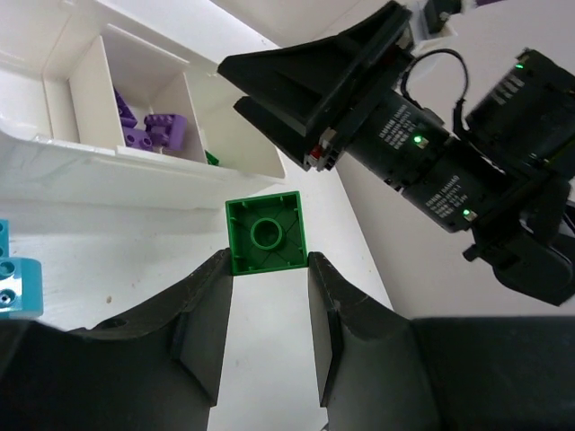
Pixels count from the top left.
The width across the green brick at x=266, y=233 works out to 3.1 centimeters.
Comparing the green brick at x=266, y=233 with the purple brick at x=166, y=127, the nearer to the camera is the green brick.
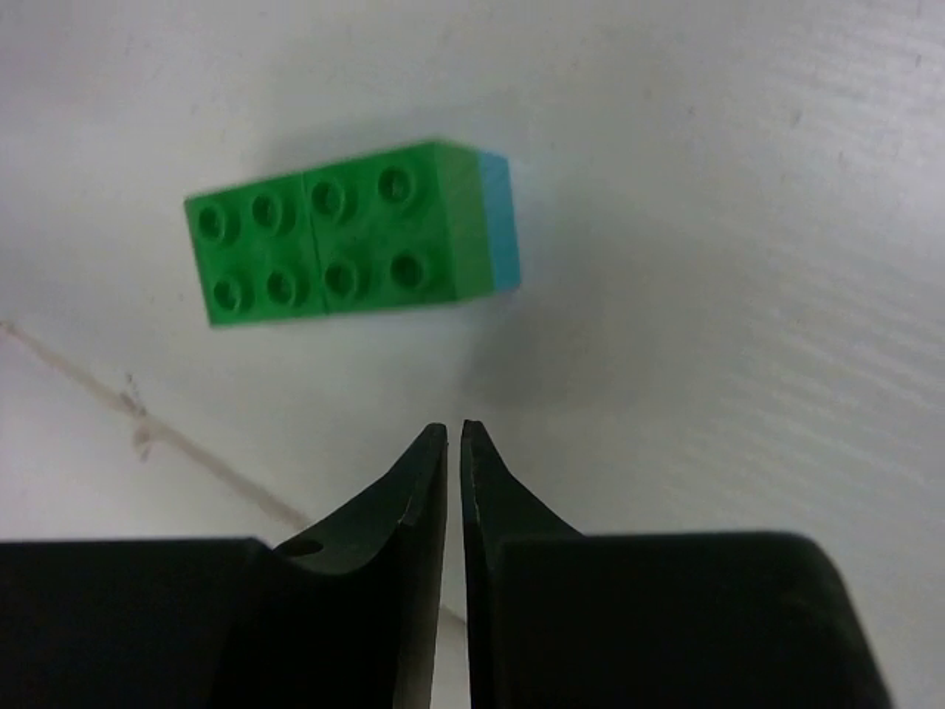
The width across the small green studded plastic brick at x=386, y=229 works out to 3.0 centimeters.
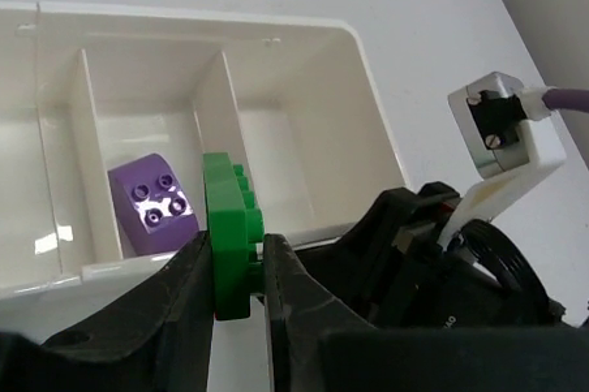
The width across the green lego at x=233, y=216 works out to 1.5 centimeters.
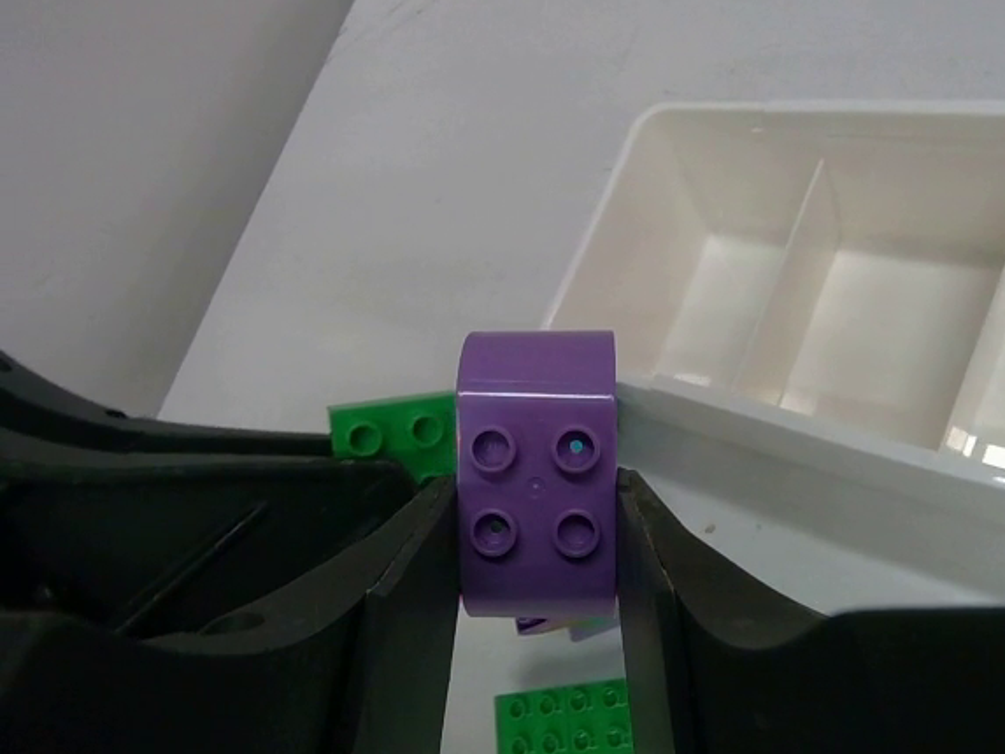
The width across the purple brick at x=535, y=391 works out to 3.0 centimeters.
